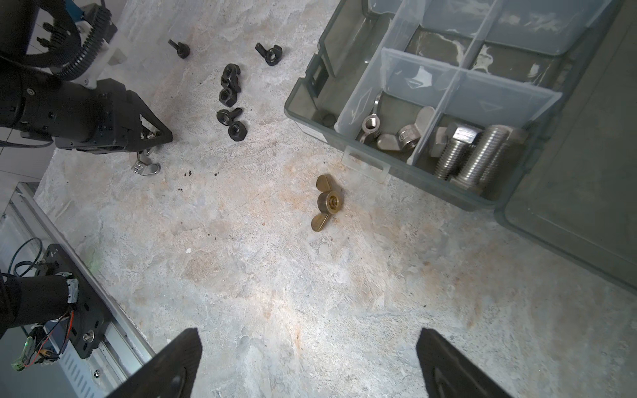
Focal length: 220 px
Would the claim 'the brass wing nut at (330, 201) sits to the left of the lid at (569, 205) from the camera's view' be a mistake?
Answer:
no
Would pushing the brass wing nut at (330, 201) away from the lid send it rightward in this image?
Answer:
no
